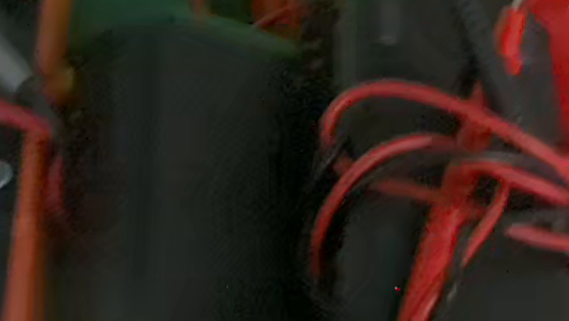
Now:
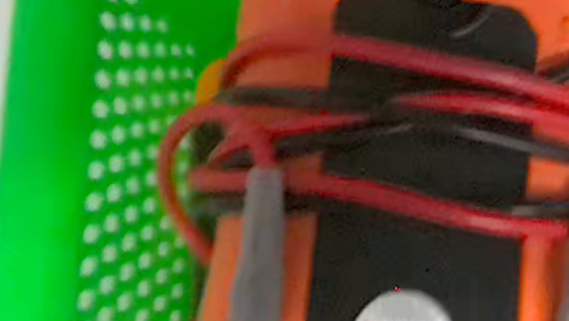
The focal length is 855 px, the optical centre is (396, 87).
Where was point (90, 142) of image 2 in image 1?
out of view
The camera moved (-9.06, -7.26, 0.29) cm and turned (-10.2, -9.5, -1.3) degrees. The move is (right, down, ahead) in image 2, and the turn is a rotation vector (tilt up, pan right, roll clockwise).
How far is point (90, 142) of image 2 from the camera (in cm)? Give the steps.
Match in image 1: out of view, so can't triangulate
Depth ~ 20.8 cm
